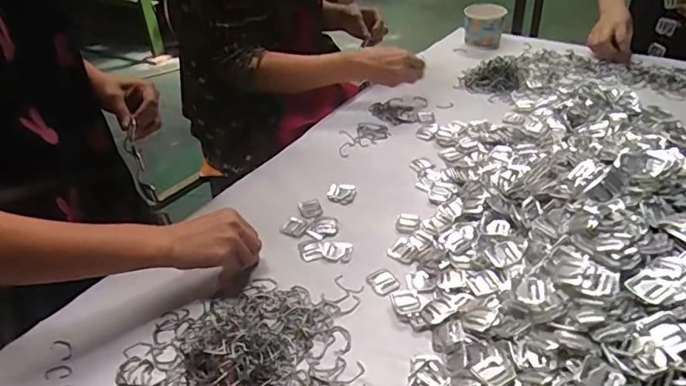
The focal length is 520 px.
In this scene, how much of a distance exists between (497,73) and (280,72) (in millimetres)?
445

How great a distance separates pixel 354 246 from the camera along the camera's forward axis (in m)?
0.670

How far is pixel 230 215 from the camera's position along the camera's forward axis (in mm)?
593

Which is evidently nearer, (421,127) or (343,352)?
(343,352)

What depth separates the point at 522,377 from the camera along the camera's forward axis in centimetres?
47.2

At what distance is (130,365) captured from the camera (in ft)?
1.749

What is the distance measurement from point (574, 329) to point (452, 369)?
0.119 meters

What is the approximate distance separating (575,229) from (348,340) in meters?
0.275

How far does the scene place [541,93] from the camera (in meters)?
1.030

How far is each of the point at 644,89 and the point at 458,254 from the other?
0.641 m

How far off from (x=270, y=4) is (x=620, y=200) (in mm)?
787

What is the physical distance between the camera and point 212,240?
0.578 m

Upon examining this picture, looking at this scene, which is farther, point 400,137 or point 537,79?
point 537,79

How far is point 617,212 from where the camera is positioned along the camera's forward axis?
567 millimetres

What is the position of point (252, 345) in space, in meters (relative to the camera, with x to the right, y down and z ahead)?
(-0.090, 0.152, 0.515)

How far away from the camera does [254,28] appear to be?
1.030 m

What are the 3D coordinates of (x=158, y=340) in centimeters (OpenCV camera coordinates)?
(-19.8, 15.9, 55.5)

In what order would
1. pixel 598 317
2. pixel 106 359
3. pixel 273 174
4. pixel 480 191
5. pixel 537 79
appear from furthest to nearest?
pixel 537 79 → pixel 273 174 → pixel 480 191 → pixel 106 359 → pixel 598 317

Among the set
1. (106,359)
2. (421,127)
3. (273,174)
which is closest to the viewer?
(106,359)

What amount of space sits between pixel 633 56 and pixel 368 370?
0.981m

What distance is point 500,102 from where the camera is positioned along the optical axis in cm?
100.1

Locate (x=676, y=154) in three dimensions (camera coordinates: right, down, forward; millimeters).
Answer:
(426, -50, 661)

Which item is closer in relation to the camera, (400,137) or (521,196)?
(521,196)
